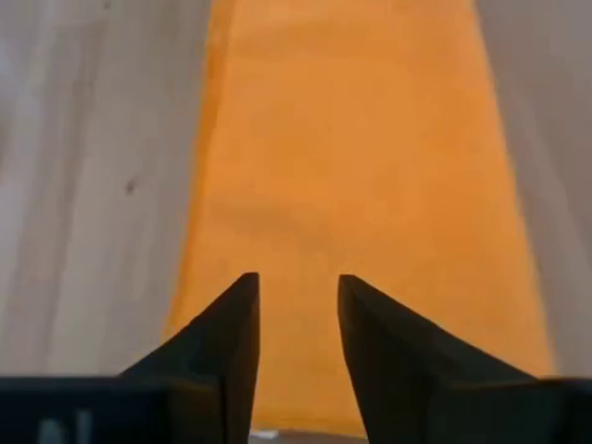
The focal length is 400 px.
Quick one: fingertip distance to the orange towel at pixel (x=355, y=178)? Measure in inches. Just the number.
3.7
